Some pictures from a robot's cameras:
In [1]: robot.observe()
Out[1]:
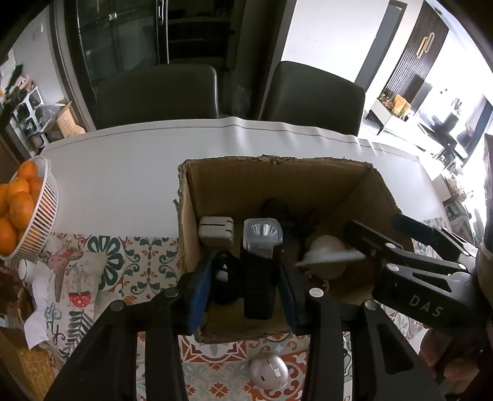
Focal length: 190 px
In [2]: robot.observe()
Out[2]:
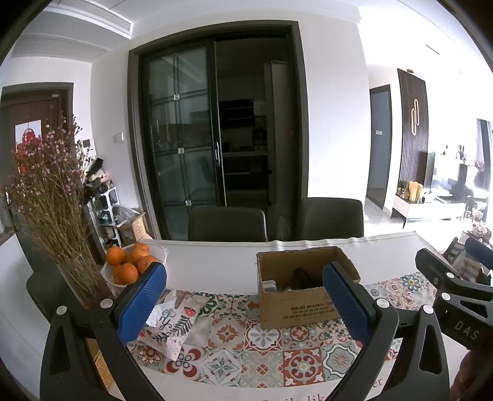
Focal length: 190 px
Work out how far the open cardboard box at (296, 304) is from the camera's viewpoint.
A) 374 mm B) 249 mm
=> A)
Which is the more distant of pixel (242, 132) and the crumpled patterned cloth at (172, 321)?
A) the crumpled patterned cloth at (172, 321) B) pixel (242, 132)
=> B)
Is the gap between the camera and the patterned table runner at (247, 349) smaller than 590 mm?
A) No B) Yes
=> B)
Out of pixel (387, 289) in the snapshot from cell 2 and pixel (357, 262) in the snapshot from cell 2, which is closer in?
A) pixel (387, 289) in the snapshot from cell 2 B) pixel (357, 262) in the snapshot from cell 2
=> A)
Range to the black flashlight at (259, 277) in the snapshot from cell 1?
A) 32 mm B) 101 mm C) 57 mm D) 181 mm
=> B)
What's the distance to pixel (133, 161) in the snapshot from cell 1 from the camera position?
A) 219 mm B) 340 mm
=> B)
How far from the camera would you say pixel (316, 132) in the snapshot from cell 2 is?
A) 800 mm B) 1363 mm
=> B)
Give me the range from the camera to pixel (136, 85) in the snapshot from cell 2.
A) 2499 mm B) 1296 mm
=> B)
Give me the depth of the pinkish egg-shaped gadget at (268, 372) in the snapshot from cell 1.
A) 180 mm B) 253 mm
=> A)
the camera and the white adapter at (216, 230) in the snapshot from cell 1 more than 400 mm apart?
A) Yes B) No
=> B)
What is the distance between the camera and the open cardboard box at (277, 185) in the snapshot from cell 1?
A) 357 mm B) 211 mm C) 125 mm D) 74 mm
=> B)
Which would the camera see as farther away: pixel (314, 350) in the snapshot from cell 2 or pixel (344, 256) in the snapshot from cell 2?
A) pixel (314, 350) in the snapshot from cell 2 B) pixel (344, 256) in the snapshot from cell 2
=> B)
